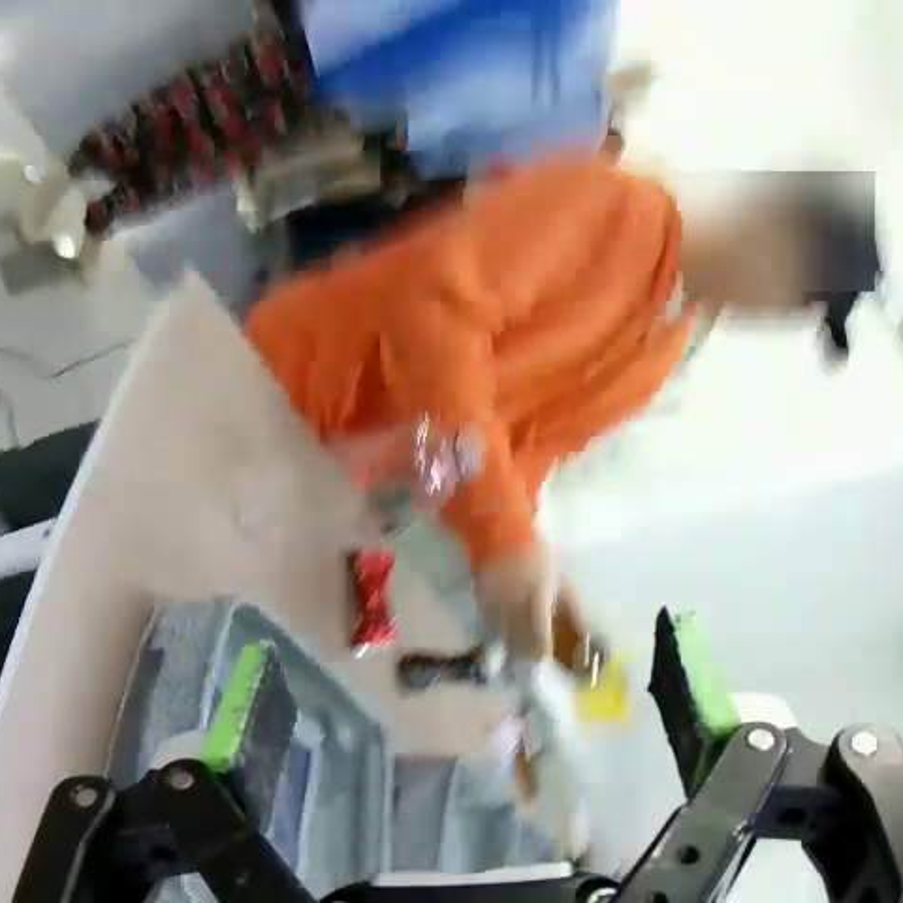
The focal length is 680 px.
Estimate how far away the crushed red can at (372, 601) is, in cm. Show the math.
True size: about 12.0 cm
Edges: (371, 548), (373, 649)
Apparent size = sqrt((373 - 371)^2 + (649 - 548)^2) = 101 px
Depth = focal length * true size / apparent size = 680 * 12.0 / 101 = 80.8 cm
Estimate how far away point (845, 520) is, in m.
2.378
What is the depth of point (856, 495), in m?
2.285
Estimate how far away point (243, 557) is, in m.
0.605
